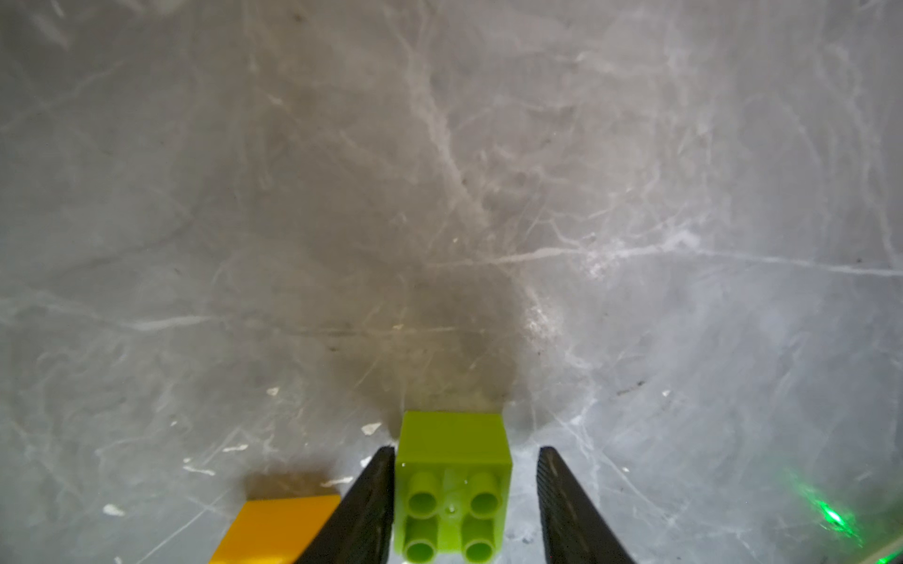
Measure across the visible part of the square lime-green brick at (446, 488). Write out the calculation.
True span ~ 3.1 cm
Edges: (395, 487), (508, 490)
Span in pixels = sqrt((508 - 395)**2 + (490 - 487)**2) = 113 px
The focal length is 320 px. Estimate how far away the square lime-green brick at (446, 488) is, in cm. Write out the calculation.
Distance = focal length * true span / span in pixels = 320 * 3.1 / 113 = 8.8 cm
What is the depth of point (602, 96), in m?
0.085
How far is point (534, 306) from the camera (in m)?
0.099
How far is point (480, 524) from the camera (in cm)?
8.8
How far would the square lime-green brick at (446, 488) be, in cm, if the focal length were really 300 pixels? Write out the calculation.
Distance = focal length * true span / span in pixels = 300 * 3.1 / 113 = 8.2 cm
